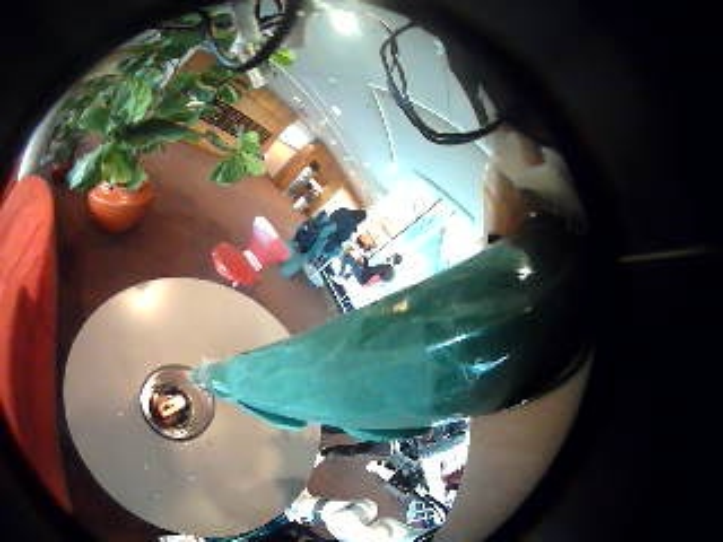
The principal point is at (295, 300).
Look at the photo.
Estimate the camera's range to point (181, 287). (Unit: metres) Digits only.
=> 0.556
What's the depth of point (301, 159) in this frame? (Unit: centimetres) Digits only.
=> 442.4
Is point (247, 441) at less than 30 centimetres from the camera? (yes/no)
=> no
